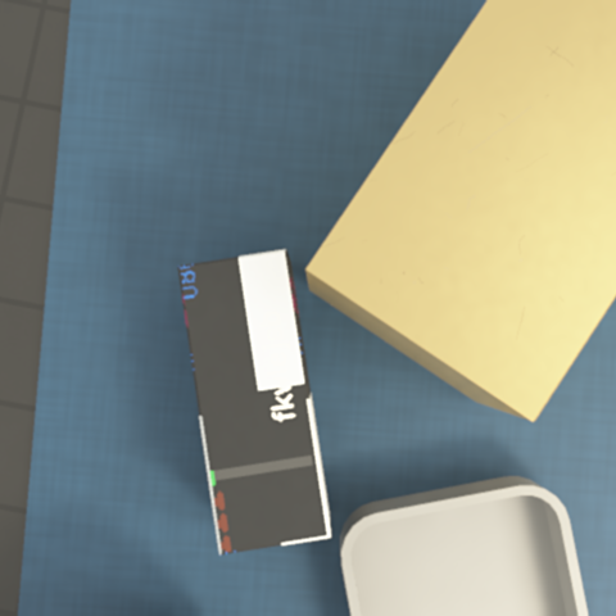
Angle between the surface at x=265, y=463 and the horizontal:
0°
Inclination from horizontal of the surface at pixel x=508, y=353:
0°
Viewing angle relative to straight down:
3°
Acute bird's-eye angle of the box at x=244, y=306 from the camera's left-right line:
81°
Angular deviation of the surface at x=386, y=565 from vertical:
90°
